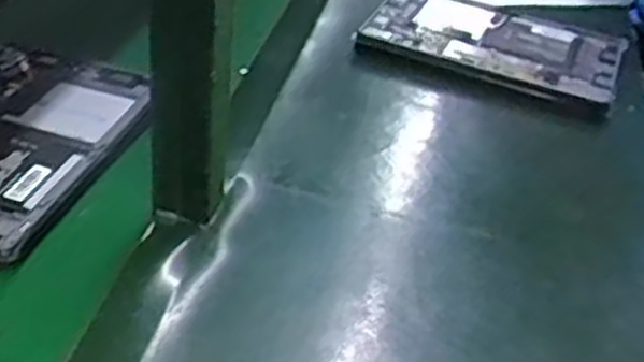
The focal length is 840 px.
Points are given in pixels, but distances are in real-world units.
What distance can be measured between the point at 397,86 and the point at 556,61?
0.585 feet

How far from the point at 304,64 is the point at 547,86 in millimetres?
237

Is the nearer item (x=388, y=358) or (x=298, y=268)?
(x=388, y=358)

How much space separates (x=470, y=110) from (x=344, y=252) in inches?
9.62

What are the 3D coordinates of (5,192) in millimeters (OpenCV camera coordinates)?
(-226, 8, 589)

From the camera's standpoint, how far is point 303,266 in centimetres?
59.1

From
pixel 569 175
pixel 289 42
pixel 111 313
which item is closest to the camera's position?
pixel 111 313

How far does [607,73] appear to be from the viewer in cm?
85.5

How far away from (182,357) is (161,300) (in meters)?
0.051

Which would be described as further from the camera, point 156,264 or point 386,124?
point 386,124

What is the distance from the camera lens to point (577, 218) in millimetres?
677

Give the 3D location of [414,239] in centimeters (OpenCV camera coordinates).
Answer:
(6.9, 4.3, 63.2)

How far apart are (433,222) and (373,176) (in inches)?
2.51

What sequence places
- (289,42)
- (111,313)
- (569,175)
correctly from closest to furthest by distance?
1. (111,313)
2. (569,175)
3. (289,42)

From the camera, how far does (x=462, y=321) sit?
0.566 metres

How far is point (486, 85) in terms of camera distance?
0.826m

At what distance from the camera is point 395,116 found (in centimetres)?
77.1

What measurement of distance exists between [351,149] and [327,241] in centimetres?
12.4

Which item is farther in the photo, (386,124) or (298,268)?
(386,124)

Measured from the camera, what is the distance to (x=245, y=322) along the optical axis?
1.767 feet

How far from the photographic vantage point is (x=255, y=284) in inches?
22.59

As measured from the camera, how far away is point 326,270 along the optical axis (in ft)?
1.943

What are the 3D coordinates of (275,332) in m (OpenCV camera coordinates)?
(-0.030, 0.098, 0.539)
